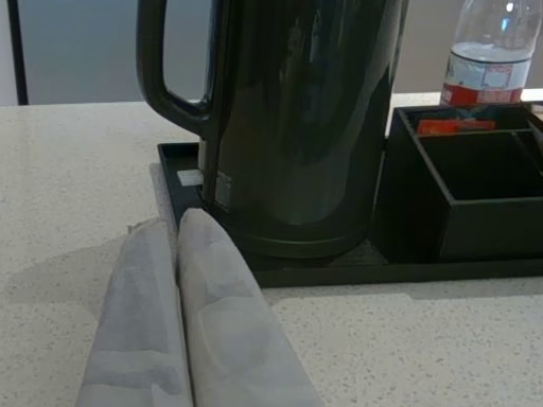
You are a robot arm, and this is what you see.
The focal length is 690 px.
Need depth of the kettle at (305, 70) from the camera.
I'd estimate 50.9 centimeters.
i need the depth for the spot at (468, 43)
Close to 66.7 centimeters.
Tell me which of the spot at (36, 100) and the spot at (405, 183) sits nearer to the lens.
That would be the spot at (405, 183).
